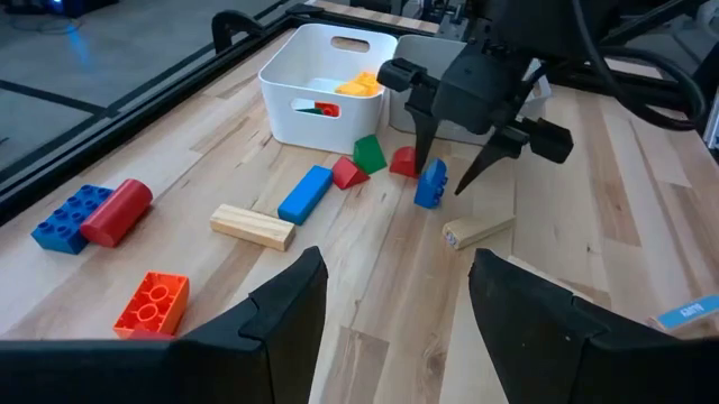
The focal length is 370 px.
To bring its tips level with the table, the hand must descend 18.1 centimeters.
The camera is 27.0 centimeters above the table.
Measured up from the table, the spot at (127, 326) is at 2.2 centimeters.
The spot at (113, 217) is 2.3 centimeters above the table.
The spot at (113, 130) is 1.5 centimeters above the table.
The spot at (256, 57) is 0.0 centimeters above the table.
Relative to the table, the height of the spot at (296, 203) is 1.5 centimeters.
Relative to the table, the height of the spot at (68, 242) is 1.6 centimeters.
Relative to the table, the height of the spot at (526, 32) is 19.8 centimeters.
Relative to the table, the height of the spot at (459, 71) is 15.6 centimeters.
